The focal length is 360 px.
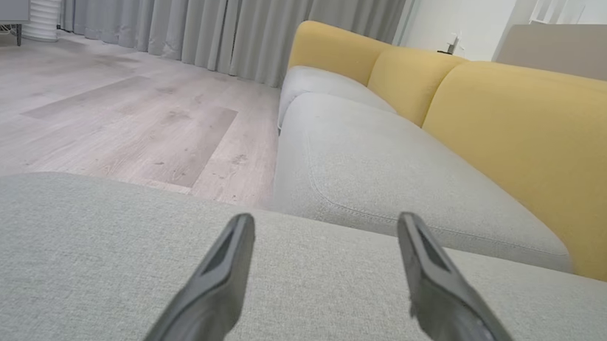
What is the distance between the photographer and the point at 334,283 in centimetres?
30.0

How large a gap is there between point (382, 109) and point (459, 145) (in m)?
0.40

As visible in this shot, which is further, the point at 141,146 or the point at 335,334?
the point at 141,146

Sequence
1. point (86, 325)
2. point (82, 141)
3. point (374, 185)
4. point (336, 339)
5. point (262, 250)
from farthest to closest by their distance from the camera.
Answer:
point (82, 141) > point (374, 185) > point (262, 250) > point (336, 339) > point (86, 325)

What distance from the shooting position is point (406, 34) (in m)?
3.20

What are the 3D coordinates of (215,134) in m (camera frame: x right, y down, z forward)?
(-0.424, -0.173, 1.797)

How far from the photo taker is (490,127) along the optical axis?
1.12m

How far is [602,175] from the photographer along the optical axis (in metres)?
0.69

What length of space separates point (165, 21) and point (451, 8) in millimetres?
2446

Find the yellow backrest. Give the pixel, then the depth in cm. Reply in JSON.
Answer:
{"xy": [590, 160], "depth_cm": 73.0}

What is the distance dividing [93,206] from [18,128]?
1.26 metres

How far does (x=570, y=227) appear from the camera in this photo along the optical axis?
72.5cm

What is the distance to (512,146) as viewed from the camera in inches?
38.98

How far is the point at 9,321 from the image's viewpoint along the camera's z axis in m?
0.20

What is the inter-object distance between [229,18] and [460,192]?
3.22 m

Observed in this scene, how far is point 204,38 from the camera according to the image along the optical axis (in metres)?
3.46

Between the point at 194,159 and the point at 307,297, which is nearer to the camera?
the point at 307,297

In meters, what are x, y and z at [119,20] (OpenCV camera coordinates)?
(-1.629, -1.336, 3.367)
